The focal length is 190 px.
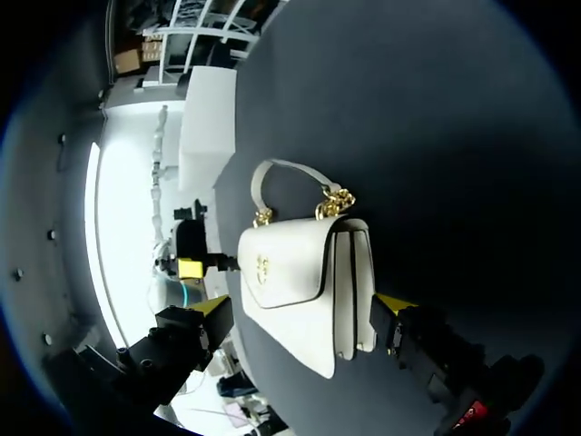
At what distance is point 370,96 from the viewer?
0.132 metres

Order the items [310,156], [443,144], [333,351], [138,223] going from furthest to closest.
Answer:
1. [138,223]
2. [310,156]
3. [333,351]
4. [443,144]

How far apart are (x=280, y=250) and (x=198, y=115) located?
0.440 m

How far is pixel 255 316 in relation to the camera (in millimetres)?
238

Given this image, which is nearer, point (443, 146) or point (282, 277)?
point (443, 146)

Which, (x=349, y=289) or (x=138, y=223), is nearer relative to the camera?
(x=349, y=289)

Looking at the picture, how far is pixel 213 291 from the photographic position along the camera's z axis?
2.263m

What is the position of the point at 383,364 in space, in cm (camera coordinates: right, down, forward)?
(8.2, 13.7, 14.2)

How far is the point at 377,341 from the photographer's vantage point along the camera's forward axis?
150 mm

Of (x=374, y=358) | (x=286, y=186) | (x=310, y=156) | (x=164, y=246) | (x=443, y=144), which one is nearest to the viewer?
(x=443, y=144)

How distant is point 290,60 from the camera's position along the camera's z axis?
0.219 m

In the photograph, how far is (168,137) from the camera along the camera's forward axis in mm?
2261

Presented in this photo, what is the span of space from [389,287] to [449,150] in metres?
0.115

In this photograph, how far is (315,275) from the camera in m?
0.127

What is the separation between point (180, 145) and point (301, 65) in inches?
13.05

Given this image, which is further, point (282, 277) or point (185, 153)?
point (185, 153)

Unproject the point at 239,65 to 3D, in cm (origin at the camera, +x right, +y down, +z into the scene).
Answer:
(-19.0, -49.9, 42.3)

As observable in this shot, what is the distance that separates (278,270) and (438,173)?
5.95 inches

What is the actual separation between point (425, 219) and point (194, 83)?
59.7 cm

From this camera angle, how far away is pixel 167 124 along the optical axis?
87.98 inches

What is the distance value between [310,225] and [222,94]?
1.662 ft

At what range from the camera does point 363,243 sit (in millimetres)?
149

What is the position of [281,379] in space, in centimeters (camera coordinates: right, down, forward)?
(-4.6, 38.1, 36.8)
